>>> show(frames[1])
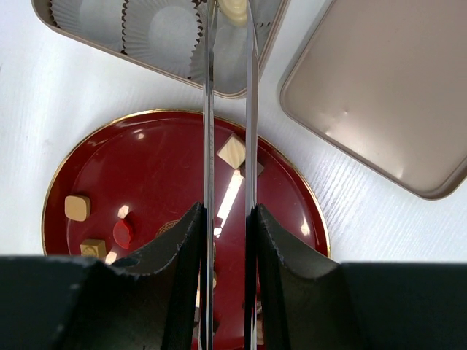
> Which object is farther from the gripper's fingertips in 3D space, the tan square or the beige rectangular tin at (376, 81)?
The tan square
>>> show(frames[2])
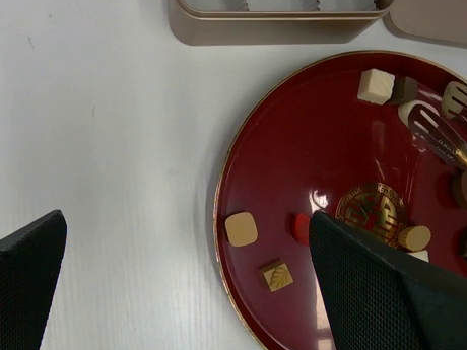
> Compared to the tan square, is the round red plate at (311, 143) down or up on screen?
Up
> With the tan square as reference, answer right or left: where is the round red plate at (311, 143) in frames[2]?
Right
